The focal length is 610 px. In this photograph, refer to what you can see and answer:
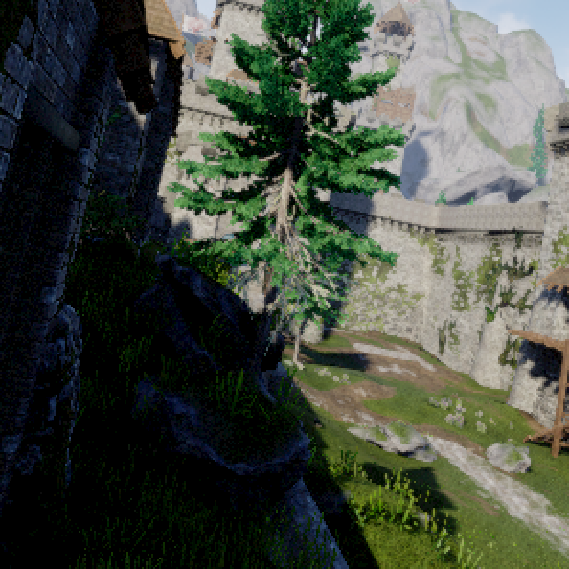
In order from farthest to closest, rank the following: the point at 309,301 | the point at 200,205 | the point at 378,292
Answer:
the point at 378,292, the point at 309,301, the point at 200,205

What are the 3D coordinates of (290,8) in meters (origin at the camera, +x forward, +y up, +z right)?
(11.70, 5.68, 0.12)

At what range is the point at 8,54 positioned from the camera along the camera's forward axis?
116 inches

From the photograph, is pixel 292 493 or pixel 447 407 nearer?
pixel 292 493

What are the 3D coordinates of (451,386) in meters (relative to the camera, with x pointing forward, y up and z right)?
(55.25, -7.70, 13.78)

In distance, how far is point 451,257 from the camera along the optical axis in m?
68.8

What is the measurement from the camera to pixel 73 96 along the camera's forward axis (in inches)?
232

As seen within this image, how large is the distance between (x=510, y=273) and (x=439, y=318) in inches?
564

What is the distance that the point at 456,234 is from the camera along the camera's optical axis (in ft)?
221

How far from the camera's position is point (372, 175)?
490 inches

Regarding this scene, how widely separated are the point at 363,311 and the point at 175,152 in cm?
2814

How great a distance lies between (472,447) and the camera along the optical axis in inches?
1494

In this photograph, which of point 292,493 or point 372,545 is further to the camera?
point 372,545

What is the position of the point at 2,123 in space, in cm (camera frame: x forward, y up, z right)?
(318, 89, -155)

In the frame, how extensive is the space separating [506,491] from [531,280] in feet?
87.6

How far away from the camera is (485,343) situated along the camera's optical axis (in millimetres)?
57955

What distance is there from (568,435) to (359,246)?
3268cm

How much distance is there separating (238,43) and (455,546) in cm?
1262

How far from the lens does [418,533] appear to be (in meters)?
14.5

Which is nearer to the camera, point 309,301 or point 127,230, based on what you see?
point 127,230

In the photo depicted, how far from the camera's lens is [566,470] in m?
36.6

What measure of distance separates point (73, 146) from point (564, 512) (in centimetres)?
3042

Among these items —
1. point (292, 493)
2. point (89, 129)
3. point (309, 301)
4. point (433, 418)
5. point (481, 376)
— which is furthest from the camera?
point (481, 376)
